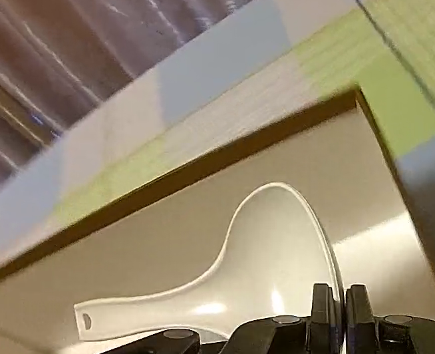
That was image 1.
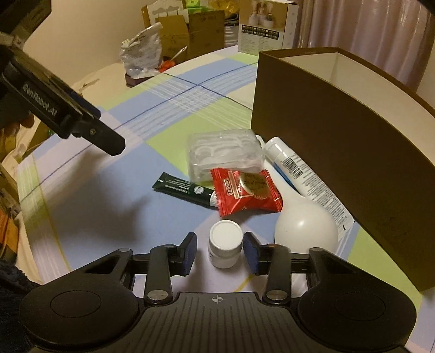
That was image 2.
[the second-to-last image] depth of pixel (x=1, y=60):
1.32 metres
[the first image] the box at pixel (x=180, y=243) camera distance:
0.28 metres
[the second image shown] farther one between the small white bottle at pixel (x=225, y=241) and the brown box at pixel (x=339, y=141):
the brown box
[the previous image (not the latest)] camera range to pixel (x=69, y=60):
1.41 metres
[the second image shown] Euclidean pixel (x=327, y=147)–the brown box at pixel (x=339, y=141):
0.02 metres
